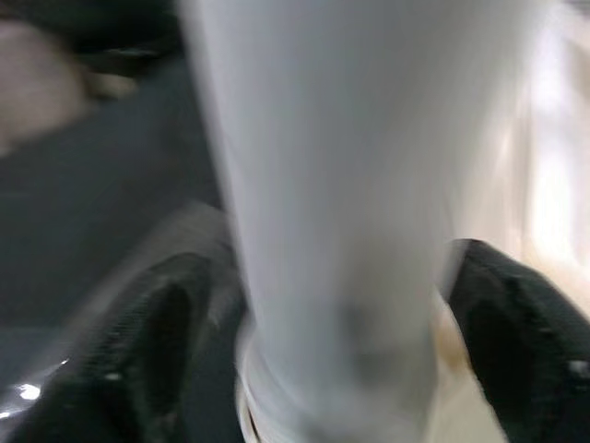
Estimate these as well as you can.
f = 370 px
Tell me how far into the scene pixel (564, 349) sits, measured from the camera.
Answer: From where the picture was taken, pixel (564, 349) is about 2.4 inches away.
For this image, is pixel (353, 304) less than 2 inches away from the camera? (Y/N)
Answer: N
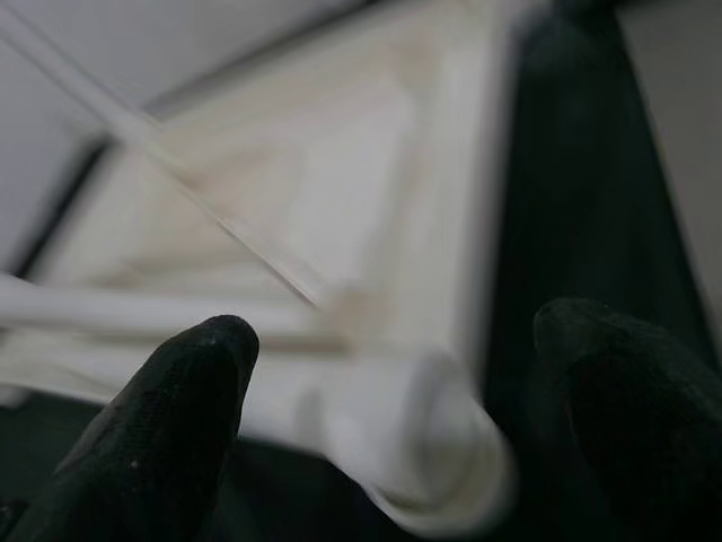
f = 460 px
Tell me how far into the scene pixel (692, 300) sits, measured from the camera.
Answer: From where the picture was taken, pixel (692, 300) is about 7.6 inches away.
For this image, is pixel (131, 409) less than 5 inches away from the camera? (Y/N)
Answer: Y
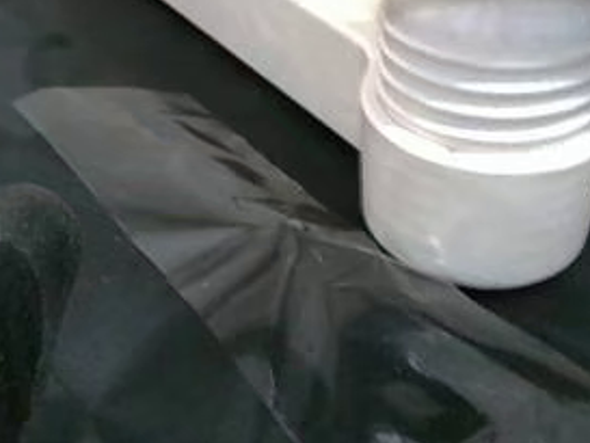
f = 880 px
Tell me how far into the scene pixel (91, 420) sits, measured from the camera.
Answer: From where the picture was taken, pixel (91, 420) is about 7.1 inches away.
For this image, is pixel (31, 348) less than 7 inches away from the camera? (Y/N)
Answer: Y
